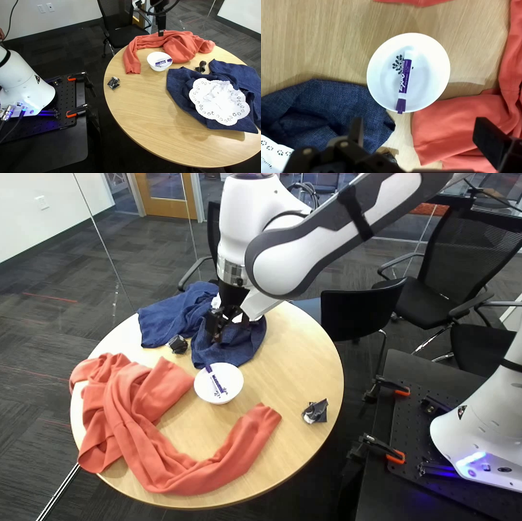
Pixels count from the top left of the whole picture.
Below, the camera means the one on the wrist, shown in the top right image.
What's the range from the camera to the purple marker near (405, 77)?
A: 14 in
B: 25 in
A
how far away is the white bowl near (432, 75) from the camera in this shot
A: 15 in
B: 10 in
A
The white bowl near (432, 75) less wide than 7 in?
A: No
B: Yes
B
